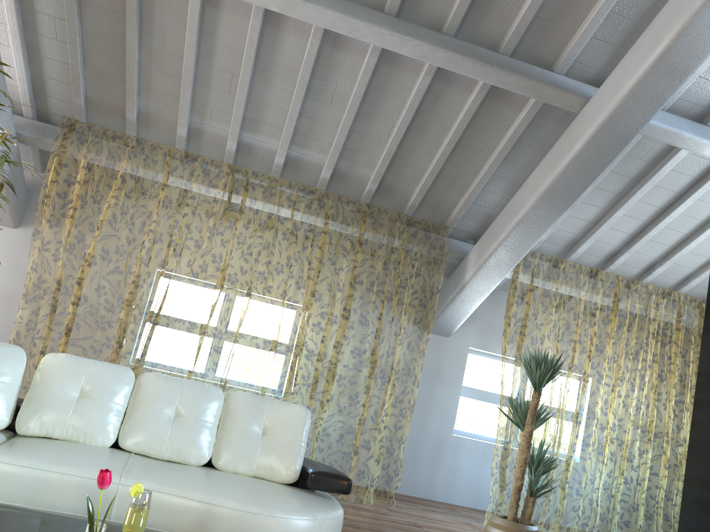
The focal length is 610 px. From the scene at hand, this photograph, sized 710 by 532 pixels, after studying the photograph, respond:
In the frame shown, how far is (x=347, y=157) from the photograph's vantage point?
5.35m

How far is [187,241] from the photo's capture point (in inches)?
445

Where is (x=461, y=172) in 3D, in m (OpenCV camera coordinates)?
(0.93, -0.81, 5.35)

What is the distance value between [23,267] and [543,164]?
185 inches

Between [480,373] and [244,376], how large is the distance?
17.1 feet

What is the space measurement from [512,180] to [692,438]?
2486 millimetres

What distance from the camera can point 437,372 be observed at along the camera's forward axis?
6.44 metres

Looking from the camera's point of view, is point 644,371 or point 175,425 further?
point 644,371

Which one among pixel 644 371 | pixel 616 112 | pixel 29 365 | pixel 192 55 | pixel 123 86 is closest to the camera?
pixel 616 112

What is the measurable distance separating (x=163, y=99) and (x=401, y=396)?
7.62 meters

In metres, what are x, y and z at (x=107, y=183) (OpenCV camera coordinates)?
(-4.62, -1.55, 11.49)

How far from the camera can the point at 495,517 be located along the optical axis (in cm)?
448

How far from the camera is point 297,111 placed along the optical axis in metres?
4.91

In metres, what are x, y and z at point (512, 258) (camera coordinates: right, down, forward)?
(1.36, -0.07, 5.31)

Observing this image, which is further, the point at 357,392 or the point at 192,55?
the point at 357,392

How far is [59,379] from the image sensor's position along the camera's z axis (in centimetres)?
310

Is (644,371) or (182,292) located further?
(644,371)

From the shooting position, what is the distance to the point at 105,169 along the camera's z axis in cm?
1127

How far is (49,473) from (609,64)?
167 inches

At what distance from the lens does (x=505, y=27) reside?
166 inches

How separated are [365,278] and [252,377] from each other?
2718 mm

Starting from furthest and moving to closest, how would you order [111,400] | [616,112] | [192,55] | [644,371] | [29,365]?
[644,371] → [29,365] → [192,55] → [616,112] → [111,400]

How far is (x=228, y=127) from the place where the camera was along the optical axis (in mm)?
5200
